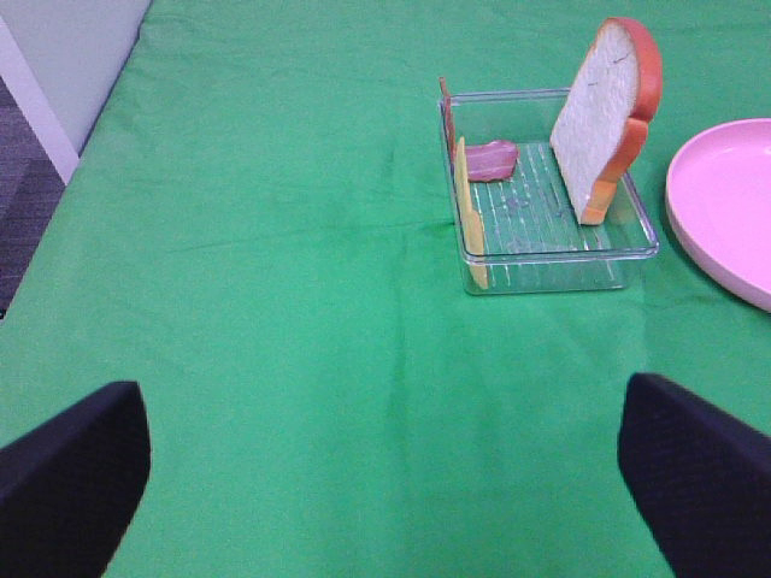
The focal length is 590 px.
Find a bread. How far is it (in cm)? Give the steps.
Location: (600, 127)
Endpoints: (571, 199), (645, 28)
Apparent span = √((645 - 571)² + (199 - 28)²) = 186 px
Physical span ≈ 13.5 cm
Depth = focal length · physical span / apparent span = 590 · 13.5 / 186 = 42.8 cm
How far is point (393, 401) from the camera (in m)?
0.387
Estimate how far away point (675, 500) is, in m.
0.103
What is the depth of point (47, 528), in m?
0.087
